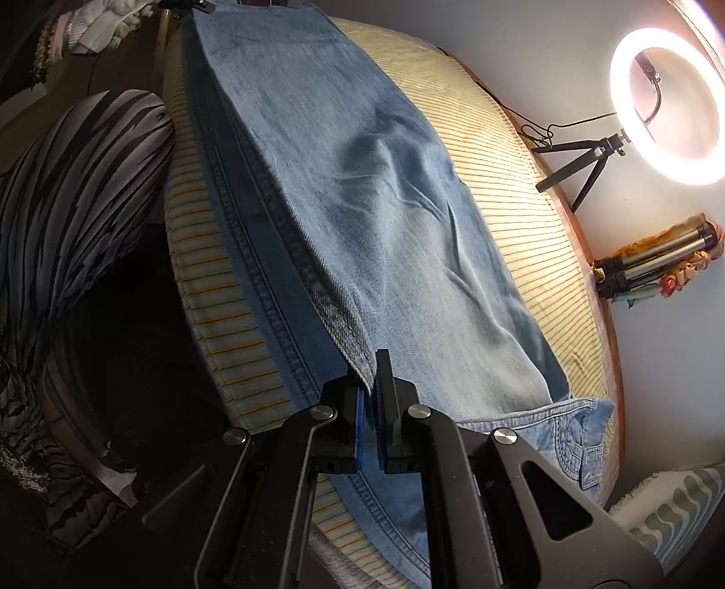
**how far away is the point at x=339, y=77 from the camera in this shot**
Approx. 0.249 m.

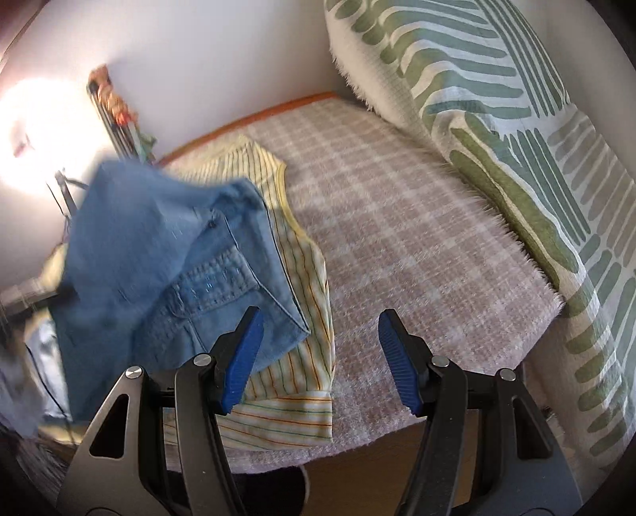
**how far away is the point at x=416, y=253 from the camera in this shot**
Approx. 0.229 m.

